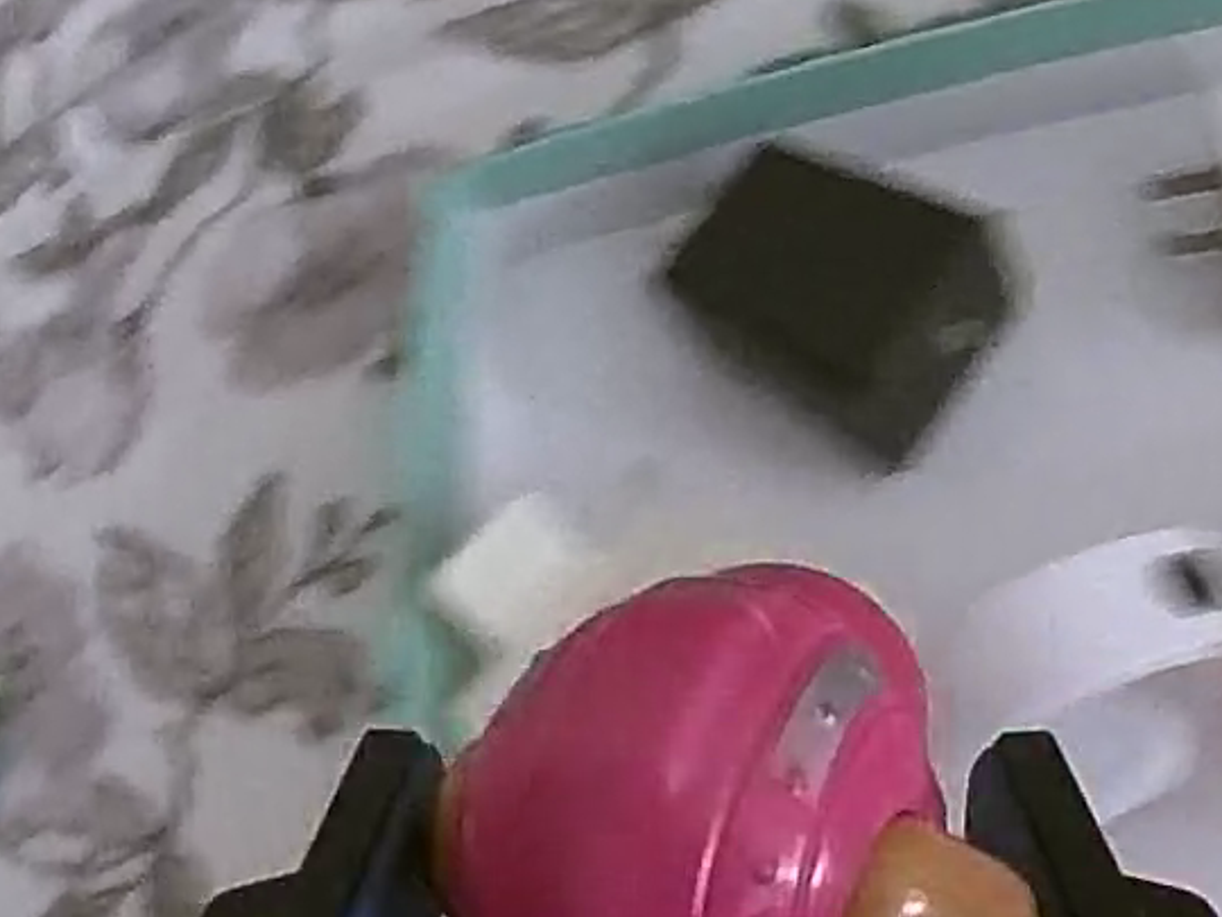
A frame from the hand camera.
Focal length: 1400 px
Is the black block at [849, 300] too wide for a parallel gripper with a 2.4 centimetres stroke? Yes.
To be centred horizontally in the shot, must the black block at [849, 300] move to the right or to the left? Left.
